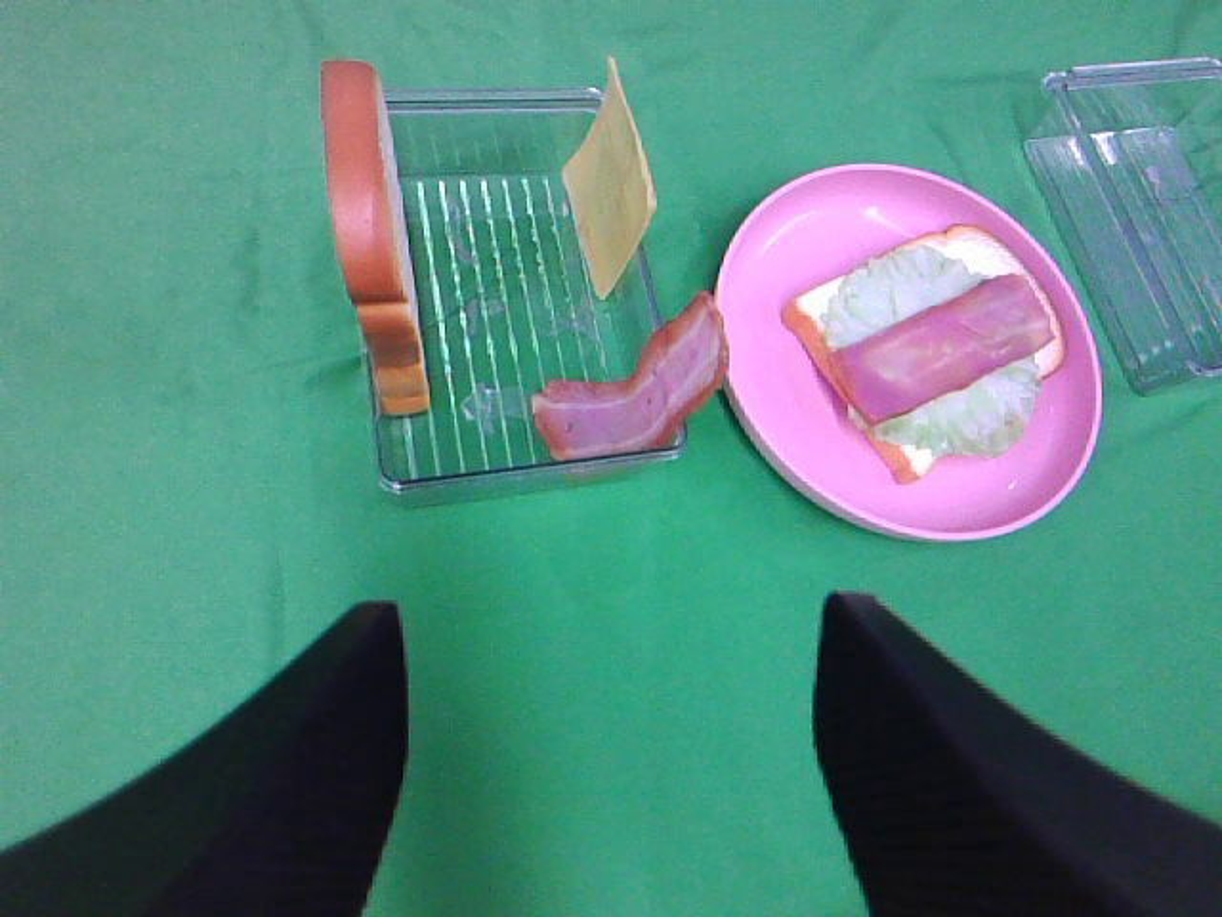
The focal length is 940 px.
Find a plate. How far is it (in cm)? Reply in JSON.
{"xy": [837, 214], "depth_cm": 52.1}
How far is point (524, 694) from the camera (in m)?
0.40
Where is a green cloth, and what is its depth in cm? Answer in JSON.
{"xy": [613, 635], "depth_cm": 42.2}
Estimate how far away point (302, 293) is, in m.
0.45
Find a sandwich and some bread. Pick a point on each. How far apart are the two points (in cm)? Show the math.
Sandwich: at (936, 342), depth ≈ 48.1 cm
Bread: at (363, 170), depth ≈ 32.8 cm
Difference in the image plane ≈ 25.6 cm
Depth difference = 48.1 − 32.8 = 15.3 cm
Distance = √(difference in the image plane² + depth difference²) = √(25.6² + 15.3²) = 29.8 cm
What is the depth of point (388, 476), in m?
0.38
